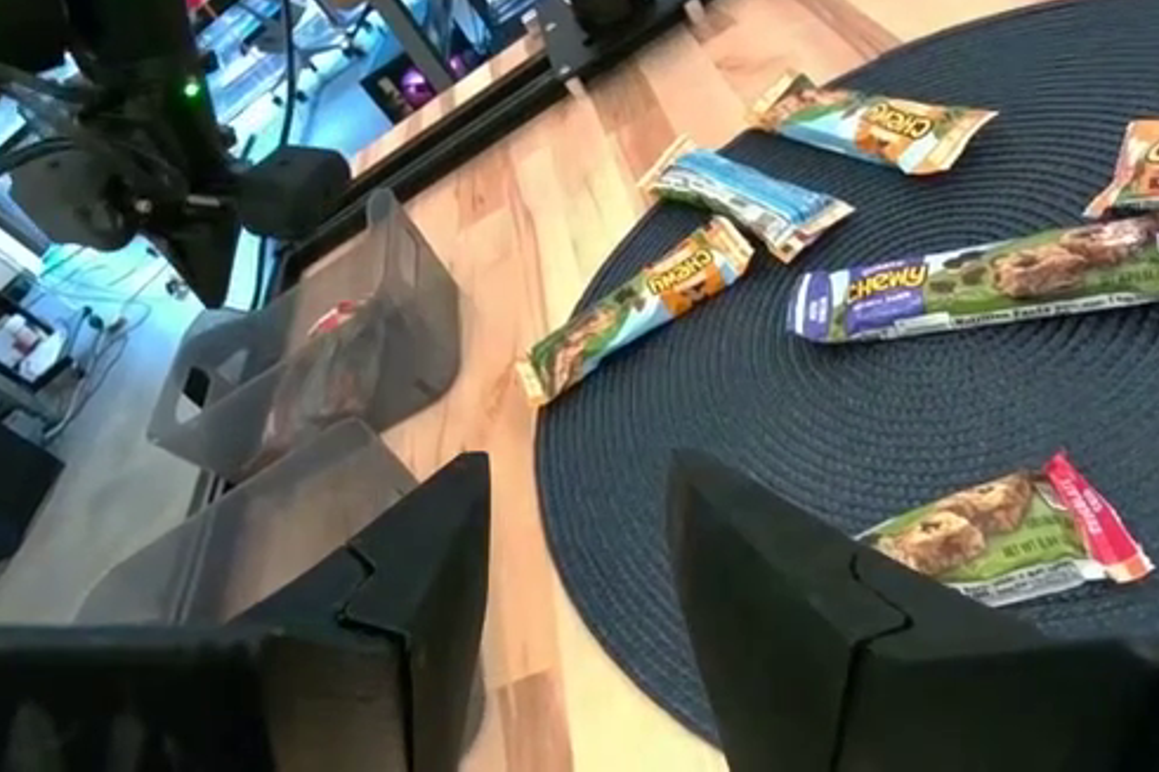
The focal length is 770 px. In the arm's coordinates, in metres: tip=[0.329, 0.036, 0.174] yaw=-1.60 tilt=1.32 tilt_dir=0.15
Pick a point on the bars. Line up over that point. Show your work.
Bars: at (992, 277)
Going straight down, the gripper lands: below the image
Gap right in the image ≈ 0.102 m
Gap up in the image ≈ 0.170 m
Image right, in the arm's axes = (cos(yaw), sin(yaw)) = (cos(-1.60), sin(-1.60)) = (-0.029, -1.000)
Image up, in the arm's axes = (-sin(yaw), cos(yaw)) = (1.000, -0.029)
Move = gap right × image right + gap up × image up = 0.102 × (-0.029, -1.000) + 0.170 × (1.000, -0.029) = (0.167, -0.107) m
Goal = tip + move = (0.329, 0.036) + (0.167, -0.107) = (0.496, -0.071) m
Distance to move = √(0.167² + (-0.107)²) = 0.198 m
Lined up to begin with (within 0.02 m)? 0.198 ≥ 0.02, so no
